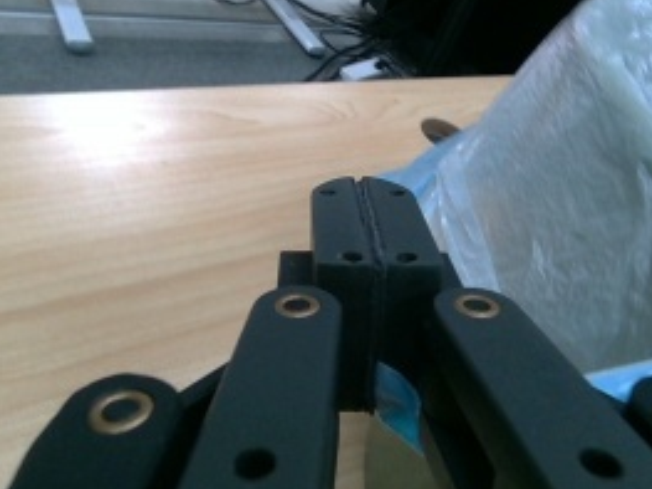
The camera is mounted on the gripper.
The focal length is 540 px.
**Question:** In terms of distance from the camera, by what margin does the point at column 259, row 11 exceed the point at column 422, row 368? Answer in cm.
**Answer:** Around 182.0 centimeters, I think.

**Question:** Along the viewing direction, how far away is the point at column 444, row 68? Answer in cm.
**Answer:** Its depth is about 162.3 centimeters.

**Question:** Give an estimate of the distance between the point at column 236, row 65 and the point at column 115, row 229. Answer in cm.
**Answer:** They're about 144.4 centimeters apart.

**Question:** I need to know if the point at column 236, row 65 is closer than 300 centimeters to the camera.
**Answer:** Yes.

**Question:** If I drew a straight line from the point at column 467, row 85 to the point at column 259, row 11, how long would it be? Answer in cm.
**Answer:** approx 154.6 centimeters

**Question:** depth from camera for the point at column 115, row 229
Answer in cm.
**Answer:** Roughly 29.4 centimeters from the viewpoint.

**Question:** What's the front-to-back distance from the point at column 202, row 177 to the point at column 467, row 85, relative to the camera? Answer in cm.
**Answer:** The point at column 467, row 85 sits 22.2 centimeters further back.

